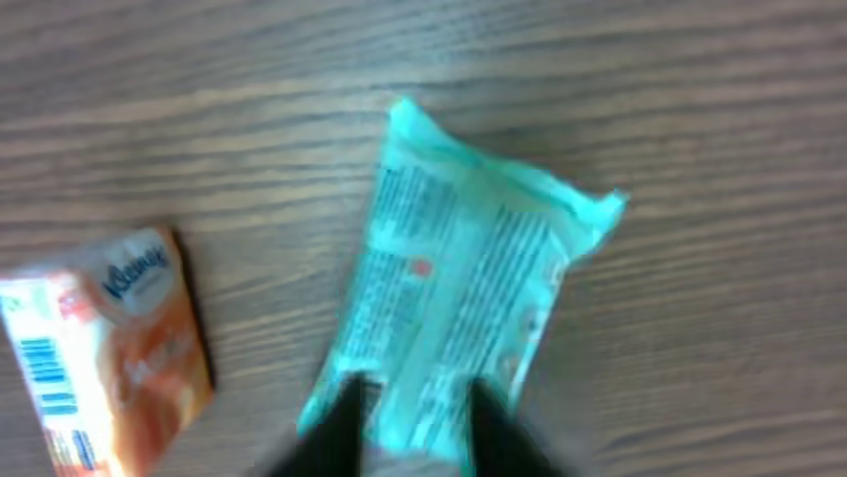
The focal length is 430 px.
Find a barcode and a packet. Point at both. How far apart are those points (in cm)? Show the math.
Barcode: at (54, 396), depth ≈ 12.2 cm
Packet: at (95, 306), depth ≈ 12.1 cm
Difference in the image plane ≈ 2.9 cm
Depth difference = 12.2 − 12.1 = 0.1 cm
Total distance = √(difference in the image plane² + depth difference²) = √(2.9² + 0.1²) = 2.9 cm
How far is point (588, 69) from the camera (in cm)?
14.9
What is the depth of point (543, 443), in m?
0.183
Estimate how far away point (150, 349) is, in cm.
14.0
